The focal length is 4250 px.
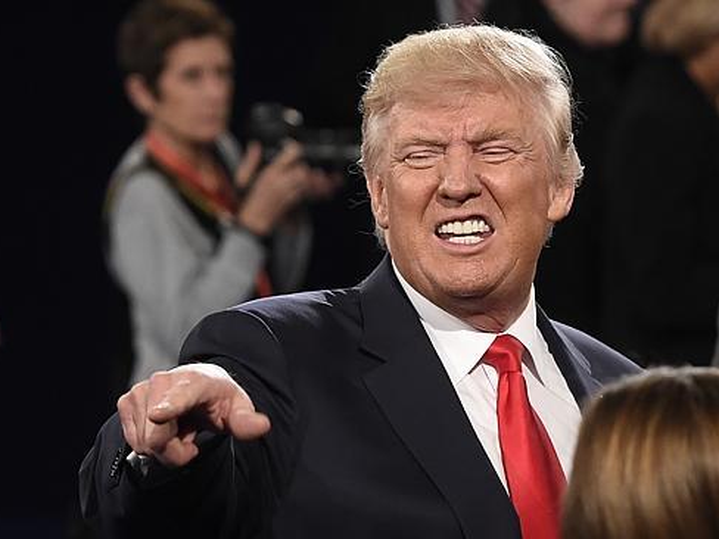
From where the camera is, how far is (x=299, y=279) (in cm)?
934

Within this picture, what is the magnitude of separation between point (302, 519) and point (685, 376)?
1.76ft

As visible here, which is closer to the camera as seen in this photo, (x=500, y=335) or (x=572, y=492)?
(x=572, y=492)

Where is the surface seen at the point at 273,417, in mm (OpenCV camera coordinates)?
(-93, 160, 4594)

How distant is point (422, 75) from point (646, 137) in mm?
3954

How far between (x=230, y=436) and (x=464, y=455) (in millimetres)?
463

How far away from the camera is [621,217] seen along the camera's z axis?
28.9 ft

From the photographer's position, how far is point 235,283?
27.6ft

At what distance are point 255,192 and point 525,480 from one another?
4.03 meters

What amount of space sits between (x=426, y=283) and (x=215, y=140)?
14.1ft

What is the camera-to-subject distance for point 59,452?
39.9ft

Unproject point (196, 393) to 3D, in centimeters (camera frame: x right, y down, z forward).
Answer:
(-15, 12, 393)

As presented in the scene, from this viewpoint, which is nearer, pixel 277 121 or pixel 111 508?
pixel 111 508

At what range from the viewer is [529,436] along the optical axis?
480cm

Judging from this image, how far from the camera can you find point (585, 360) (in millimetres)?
5266

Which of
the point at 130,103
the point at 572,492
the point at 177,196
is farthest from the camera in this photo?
the point at 130,103

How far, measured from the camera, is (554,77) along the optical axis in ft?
16.3

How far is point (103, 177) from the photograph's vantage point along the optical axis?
39.5 ft

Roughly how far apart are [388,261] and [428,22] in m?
4.98

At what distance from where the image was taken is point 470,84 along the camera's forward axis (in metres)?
4.84

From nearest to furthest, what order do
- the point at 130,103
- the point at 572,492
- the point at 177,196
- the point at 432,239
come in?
the point at 572,492 < the point at 432,239 < the point at 177,196 < the point at 130,103

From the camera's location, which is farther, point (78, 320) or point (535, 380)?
point (78, 320)

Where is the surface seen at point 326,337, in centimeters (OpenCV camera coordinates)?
(-4, 8, 482)
